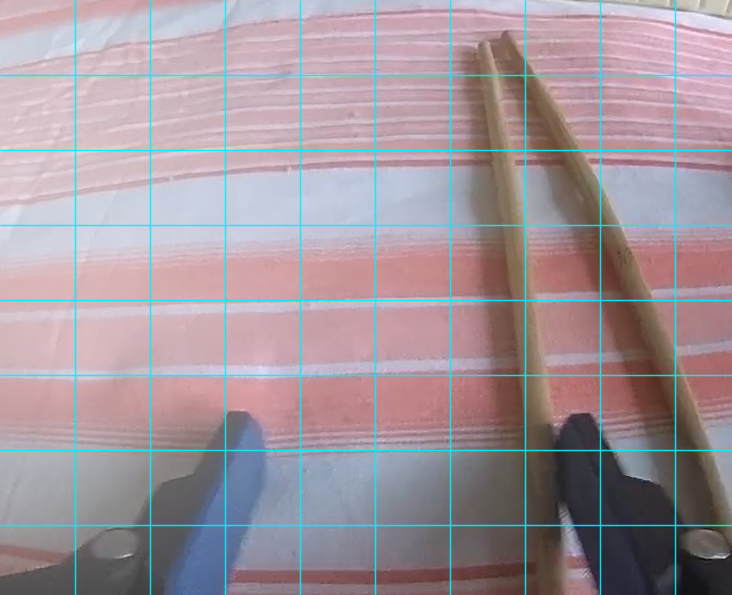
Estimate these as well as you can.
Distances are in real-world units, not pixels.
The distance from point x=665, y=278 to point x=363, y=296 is 7.6 centimetres.
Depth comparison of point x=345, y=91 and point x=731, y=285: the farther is point x=345, y=91.
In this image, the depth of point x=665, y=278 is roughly 13.8 centimetres.
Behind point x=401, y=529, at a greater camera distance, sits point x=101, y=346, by 2.6 centimetres.
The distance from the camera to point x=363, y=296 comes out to 14.1 centimetres.
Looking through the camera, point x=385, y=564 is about 10.7 centimetres away.
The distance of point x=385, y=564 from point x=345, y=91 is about 13.9 centimetres.
